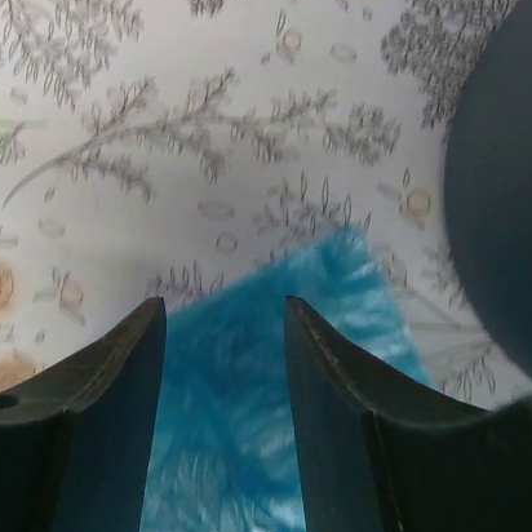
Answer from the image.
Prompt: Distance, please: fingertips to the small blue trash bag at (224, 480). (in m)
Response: 0.065 metres from the fingertips.

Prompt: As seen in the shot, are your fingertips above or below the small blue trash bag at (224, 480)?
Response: The fingertips appear above the small blue trash bag at (224, 480) in the shot.

